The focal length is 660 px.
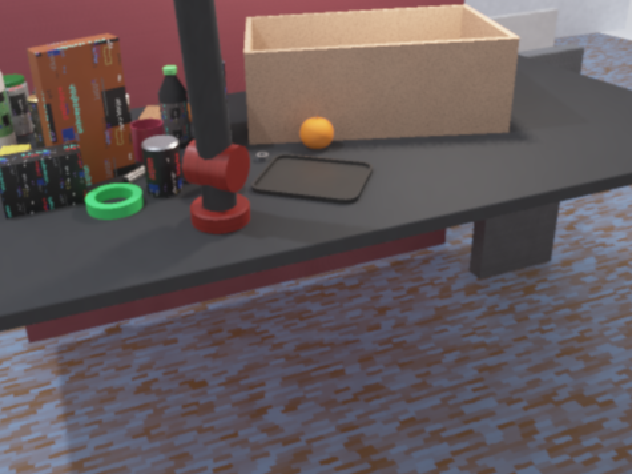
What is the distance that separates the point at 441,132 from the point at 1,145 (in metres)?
1.047

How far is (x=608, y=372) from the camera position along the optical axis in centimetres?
219.2

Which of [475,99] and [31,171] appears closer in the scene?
[31,171]

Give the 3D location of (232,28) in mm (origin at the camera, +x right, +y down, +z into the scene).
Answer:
(-265, -668, 2045)

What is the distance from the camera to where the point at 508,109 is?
1.542m

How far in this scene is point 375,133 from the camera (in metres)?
1.545

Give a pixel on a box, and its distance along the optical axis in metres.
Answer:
[40, 179], 1.209 metres

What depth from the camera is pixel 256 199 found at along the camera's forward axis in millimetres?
1282

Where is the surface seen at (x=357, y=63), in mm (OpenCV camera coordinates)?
(93, -387, 1456)

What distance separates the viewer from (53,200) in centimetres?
124.0

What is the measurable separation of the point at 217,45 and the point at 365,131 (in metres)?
0.592

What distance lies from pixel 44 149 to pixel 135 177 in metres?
0.200

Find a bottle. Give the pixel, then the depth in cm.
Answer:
[174, 108], 145.8 cm

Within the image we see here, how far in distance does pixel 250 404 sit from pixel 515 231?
47.64 inches

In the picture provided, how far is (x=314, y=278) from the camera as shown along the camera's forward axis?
262.4 cm

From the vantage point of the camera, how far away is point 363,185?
1312 mm

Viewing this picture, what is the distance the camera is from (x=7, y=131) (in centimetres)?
149.4
